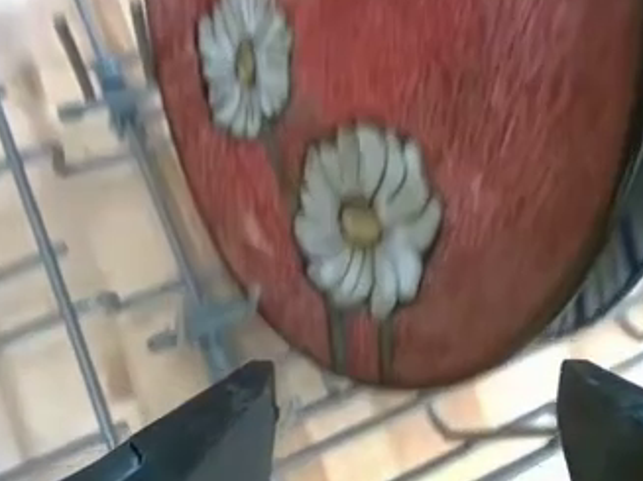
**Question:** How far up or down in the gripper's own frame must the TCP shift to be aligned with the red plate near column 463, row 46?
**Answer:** 0.054 m up.

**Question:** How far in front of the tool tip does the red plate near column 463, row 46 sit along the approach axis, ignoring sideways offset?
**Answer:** 0.067 m.

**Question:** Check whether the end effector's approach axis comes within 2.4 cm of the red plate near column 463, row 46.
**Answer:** No.

